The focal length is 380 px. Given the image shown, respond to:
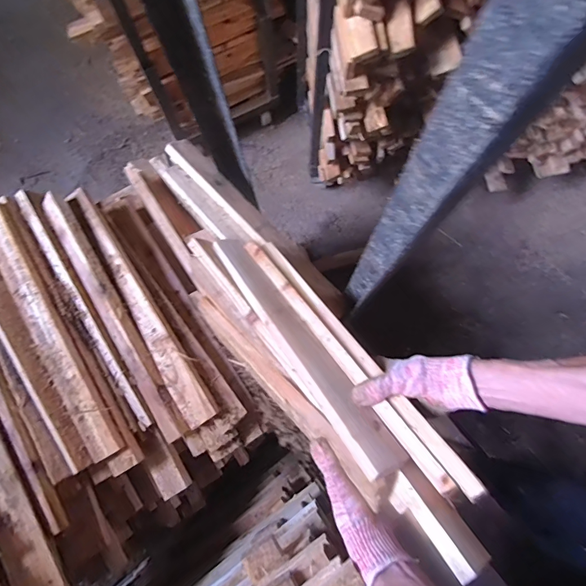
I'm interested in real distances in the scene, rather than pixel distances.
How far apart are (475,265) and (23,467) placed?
1.561 metres

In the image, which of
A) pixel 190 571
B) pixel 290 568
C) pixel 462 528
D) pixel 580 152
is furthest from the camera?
pixel 580 152

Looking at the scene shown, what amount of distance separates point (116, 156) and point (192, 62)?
1.358 m

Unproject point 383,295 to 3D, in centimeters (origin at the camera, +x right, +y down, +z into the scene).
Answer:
(35.8, 0.9, 148.6)

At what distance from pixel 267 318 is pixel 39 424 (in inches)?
16.59

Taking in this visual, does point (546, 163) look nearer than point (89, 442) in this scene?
No

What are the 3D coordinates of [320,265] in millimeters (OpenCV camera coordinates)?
(117, -116, 1583)

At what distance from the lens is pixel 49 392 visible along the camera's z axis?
2.059ft

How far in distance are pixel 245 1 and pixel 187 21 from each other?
37.18 inches

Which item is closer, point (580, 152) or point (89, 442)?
point (89, 442)

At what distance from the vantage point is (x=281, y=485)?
2.906 ft

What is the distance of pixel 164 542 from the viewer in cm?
88.8

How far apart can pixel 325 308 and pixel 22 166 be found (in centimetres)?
179.7

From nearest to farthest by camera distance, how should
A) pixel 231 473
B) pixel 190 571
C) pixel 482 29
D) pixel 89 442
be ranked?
1. pixel 482 29
2. pixel 89 442
3. pixel 190 571
4. pixel 231 473

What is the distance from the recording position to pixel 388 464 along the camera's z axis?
0.420 meters

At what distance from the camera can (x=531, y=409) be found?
406 millimetres

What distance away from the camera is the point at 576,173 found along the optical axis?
161.4 centimetres

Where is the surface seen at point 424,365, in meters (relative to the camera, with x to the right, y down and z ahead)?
(0.159, 0.087, 0.460)

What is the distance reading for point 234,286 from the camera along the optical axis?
2.045ft

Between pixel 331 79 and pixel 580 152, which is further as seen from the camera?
pixel 580 152

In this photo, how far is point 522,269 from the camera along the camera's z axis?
5.075 ft

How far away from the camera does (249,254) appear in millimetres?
681

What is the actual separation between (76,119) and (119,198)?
49.88 inches
